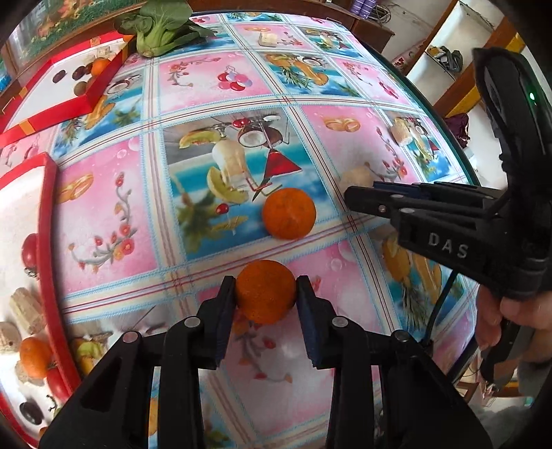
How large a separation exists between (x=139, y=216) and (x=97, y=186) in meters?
0.058

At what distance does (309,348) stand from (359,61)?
485 millimetres

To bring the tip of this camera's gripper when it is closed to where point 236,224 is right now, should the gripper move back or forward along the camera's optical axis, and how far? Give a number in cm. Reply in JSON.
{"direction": "forward", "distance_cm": 2.2}

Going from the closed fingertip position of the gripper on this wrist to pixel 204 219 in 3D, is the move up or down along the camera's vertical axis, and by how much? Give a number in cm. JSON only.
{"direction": "up", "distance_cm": 4.0}

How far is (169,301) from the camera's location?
0.417 ft

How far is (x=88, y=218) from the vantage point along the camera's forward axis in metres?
0.131

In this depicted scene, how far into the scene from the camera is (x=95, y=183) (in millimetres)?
141

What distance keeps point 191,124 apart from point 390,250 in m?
0.218

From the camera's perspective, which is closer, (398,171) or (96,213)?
(96,213)

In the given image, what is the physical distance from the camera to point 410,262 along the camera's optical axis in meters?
0.170

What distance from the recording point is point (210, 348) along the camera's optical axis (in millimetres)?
67

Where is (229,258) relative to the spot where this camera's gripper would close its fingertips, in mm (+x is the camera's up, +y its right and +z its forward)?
(13, -24, 14)

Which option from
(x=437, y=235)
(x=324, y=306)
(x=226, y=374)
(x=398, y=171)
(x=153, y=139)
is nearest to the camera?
(x=437, y=235)

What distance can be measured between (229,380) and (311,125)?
0.236 meters

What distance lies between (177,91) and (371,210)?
0.745 feet

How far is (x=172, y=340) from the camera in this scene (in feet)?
0.209

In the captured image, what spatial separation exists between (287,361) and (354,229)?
0.386 ft

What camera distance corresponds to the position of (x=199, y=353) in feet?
0.212

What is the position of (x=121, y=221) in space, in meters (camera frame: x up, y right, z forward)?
(0.004, -0.111, 0.137)

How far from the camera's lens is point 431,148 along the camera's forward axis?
0.816ft

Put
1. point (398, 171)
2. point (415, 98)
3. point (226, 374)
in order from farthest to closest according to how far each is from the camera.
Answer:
1. point (415, 98)
2. point (398, 171)
3. point (226, 374)

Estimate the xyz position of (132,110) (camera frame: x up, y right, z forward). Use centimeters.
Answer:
(12.5, -14.3, 17.1)

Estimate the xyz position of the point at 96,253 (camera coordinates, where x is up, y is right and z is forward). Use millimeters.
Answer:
(-21, -131, 125)

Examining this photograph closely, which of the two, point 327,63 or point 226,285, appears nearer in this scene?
point 226,285

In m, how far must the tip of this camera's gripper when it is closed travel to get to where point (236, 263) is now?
0.025

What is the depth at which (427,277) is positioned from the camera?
0.168 m

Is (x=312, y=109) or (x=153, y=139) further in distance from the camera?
(x=312, y=109)
